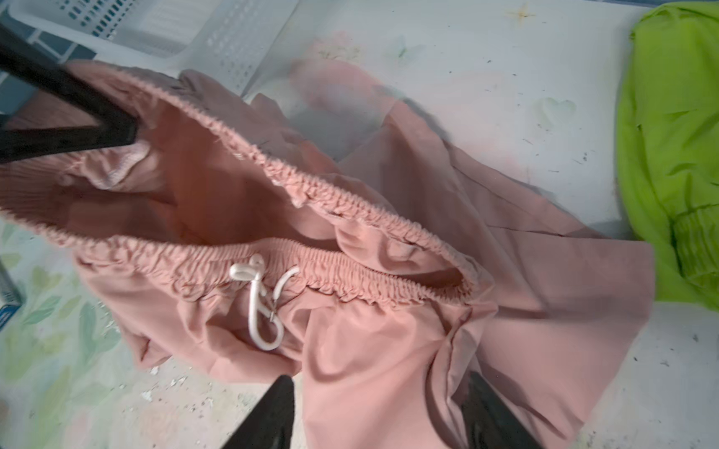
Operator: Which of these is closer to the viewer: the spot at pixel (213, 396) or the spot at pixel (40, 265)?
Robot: the spot at pixel (213, 396)
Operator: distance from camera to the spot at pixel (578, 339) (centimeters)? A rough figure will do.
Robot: about 23 cm
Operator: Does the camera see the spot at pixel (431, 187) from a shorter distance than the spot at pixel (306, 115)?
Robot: yes
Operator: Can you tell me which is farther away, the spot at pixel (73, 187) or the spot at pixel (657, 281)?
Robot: the spot at pixel (657, 281)
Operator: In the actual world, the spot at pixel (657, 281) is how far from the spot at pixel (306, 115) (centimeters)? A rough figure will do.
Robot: about 39 cm
